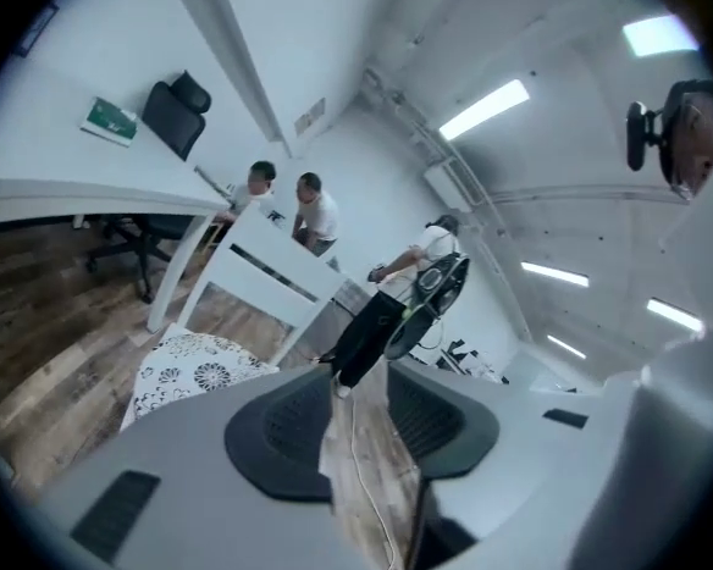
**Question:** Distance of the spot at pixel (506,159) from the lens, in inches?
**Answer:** 80.0

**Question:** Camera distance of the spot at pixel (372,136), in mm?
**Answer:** 3001

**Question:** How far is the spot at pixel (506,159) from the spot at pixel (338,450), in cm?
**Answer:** 398.8

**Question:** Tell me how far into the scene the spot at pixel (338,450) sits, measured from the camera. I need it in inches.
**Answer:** 33.6

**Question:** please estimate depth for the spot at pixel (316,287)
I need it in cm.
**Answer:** 55.4

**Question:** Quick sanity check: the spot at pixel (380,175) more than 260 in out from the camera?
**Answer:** no

